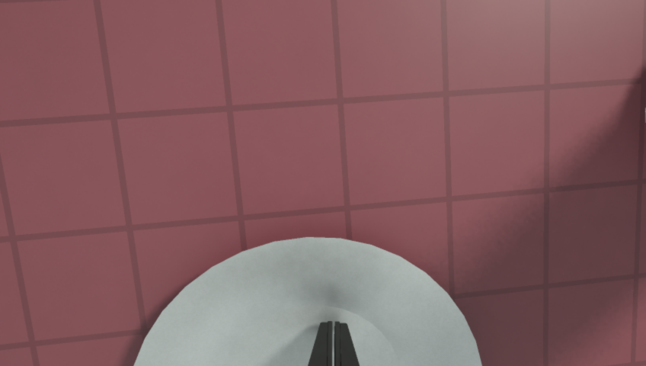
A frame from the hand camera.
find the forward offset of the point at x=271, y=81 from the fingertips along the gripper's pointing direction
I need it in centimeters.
2.8
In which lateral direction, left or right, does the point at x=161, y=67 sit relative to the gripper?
left
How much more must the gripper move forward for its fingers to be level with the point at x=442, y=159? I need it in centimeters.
2.9
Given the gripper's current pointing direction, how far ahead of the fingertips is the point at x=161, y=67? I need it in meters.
0.024
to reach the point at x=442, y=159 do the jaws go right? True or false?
True.
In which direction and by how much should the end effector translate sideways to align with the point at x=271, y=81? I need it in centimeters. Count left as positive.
+2.5
